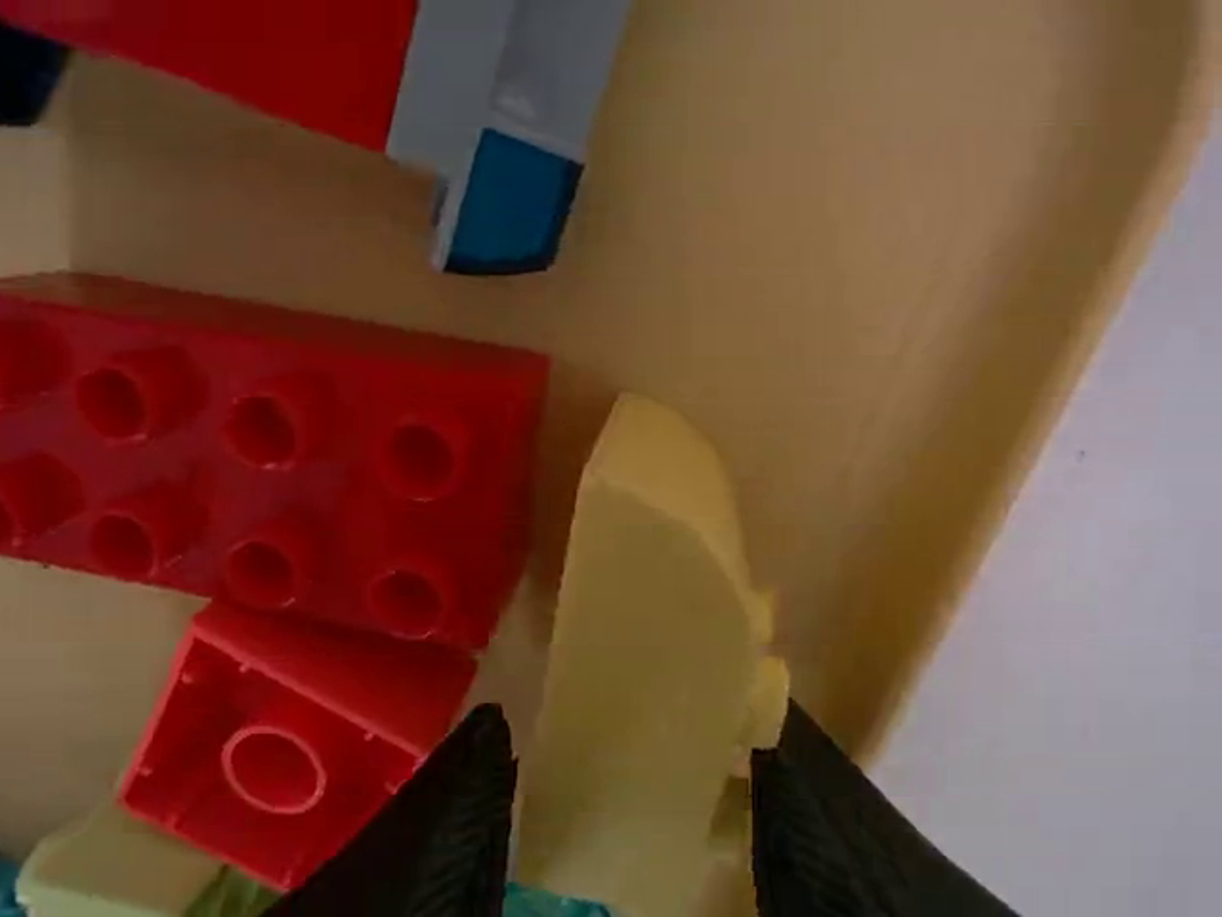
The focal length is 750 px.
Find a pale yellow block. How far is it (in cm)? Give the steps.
Location: (650, 650)
Edge pixels: (552, 639), (769, 688)
Span in the image = √((769 − 552)² + (688 − 639)²) = 222 px
Physical span ≈ 2.3 cm
Depth = focal length × physical span ÷ span in the image = 750 × 2.3 ÷ 222 = 7.8 cm
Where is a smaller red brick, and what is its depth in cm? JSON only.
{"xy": [289, 753], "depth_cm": 9.2}
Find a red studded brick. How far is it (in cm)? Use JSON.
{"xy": [270, 459], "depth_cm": 7.8}
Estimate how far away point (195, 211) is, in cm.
9.4
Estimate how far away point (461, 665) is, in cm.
9.8
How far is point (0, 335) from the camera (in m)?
0.077
